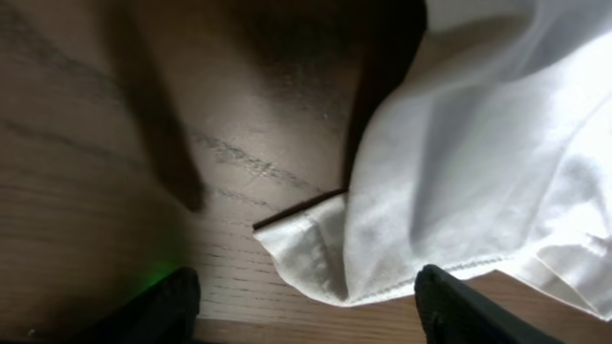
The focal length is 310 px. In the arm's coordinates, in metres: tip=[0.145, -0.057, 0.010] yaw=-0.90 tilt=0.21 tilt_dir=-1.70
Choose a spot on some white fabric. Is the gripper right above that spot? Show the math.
White fabric: pixel (479, 196)
Spot straight below the gripper: (296, 230)
Error right in the picture ≈ 0.062 m
Error up in the picture ≈ 0.016 m
Picture right, in the arm's axes = (cos(yaw), sin(yaw)) = (cos(-0.90), sin(-0.90)) = (0.622, -0.783)
Picture up, in the arm's axes = (-sin(yaw), cos(yaw)) = (0.783, 0.622)
Move = error right × picture right + error up × picture up = 0.062 × (0.622, -0.783) + 0.016 × (0.783, 0.622) = (0.051, -0.039) m
Target = tip + move = (0.145, -0.057) + (0.051, -0.039) = (0.196, -0.096) m
Length of the move = √(0.051² + (-0.039)²) = 0.064 m
Lined up (within 0.02 m)? 0.064 ≥ 0.02, so no
